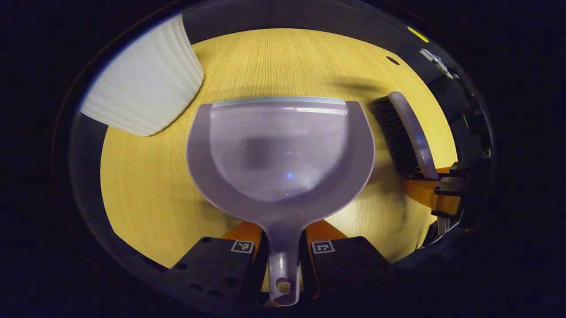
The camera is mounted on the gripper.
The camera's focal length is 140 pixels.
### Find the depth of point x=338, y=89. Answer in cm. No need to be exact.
19 centimetres

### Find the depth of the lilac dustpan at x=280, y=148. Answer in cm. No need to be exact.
16 centimetres

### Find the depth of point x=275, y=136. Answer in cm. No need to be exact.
16 centimetres

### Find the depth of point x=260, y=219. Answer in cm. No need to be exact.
12 centimetres

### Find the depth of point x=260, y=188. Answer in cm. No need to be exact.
15 centimetres

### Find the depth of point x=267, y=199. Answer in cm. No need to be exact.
15 centimetres

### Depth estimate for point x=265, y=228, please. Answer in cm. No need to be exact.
11 centimetres

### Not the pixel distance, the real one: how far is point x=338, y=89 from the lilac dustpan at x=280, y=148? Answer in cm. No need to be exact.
15 centimetres

